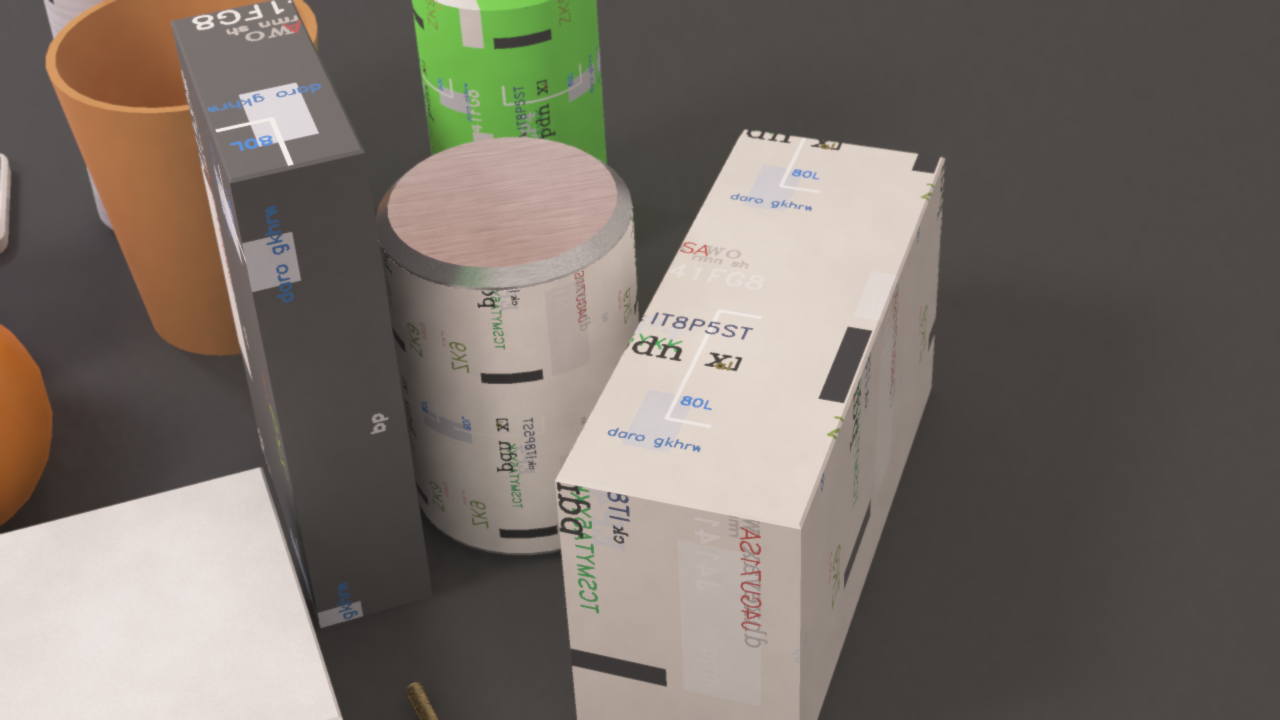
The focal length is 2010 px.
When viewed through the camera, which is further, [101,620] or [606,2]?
[606,2]

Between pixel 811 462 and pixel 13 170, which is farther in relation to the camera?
pixel 13 170

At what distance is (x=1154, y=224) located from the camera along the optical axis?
2.436ft

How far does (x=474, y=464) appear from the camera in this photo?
23.41 inches

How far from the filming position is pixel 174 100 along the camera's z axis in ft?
2.34

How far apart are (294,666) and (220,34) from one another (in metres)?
0.17

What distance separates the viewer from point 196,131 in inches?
22.72

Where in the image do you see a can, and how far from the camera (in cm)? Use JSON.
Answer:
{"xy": [504, 326], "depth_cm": 56.0}

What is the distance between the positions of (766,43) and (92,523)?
15.70 inches

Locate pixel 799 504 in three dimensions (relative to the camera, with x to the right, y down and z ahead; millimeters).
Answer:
(39, 36, 498)

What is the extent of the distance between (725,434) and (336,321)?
0.355 feet

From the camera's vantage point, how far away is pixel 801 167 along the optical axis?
2.017 feet

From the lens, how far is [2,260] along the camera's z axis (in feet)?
2.48

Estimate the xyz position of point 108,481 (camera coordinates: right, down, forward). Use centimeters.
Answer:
(-17.3, 4.0, 65.6)

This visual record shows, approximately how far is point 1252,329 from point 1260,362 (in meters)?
0.02

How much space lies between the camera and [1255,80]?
2.682ft

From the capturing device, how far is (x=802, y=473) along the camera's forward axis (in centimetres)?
50.6

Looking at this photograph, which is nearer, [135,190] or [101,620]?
[101,620]
